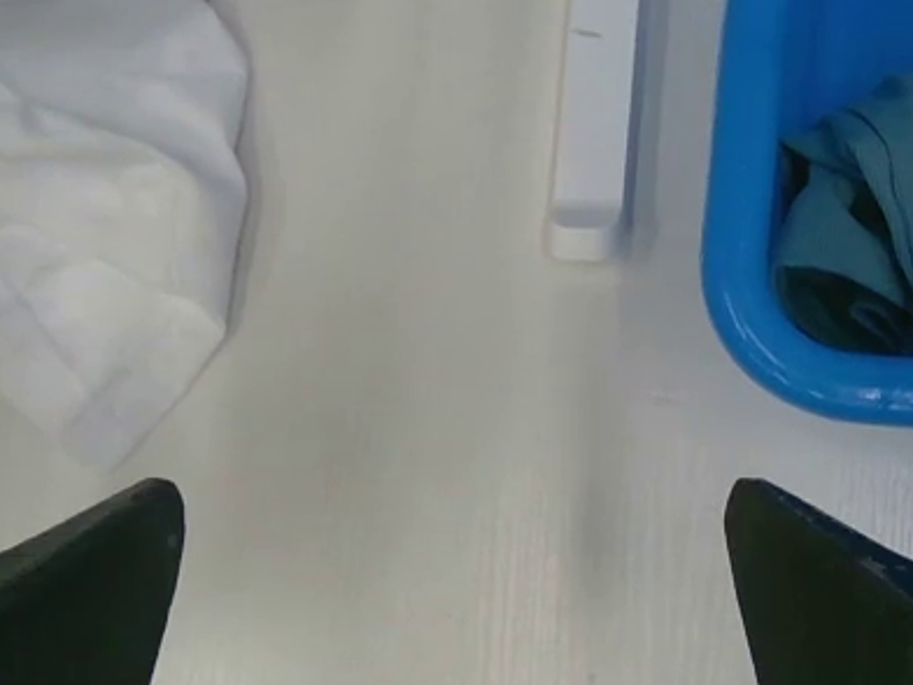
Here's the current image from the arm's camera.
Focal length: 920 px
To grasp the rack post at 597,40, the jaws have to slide right.
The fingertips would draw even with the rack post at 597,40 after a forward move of 0.272 m.
